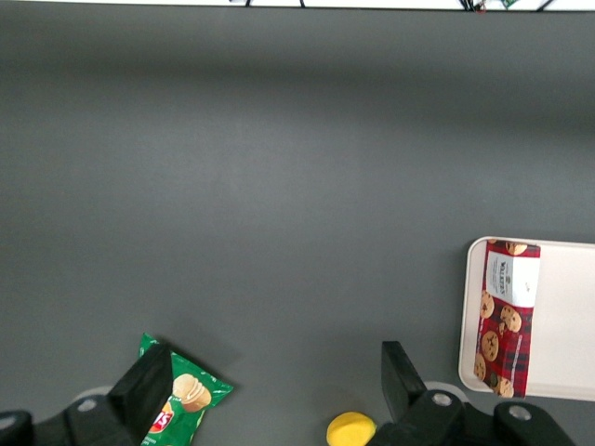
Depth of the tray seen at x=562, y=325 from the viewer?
24.4 inches.

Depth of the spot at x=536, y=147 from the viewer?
23.6 inches.

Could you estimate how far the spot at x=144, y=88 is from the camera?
23.9 inches.

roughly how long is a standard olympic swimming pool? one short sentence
An Olympic swimming pool is 50 metres long.

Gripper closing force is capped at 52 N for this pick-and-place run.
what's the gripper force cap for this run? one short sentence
The gripper closing force is capped at 52 N.

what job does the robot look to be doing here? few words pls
sorting packaged snacks, probably onto a tray

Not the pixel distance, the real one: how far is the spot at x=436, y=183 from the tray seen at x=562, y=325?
13.1 inches.

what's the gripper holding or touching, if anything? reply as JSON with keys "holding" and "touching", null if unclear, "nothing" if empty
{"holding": "nothing", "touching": null}

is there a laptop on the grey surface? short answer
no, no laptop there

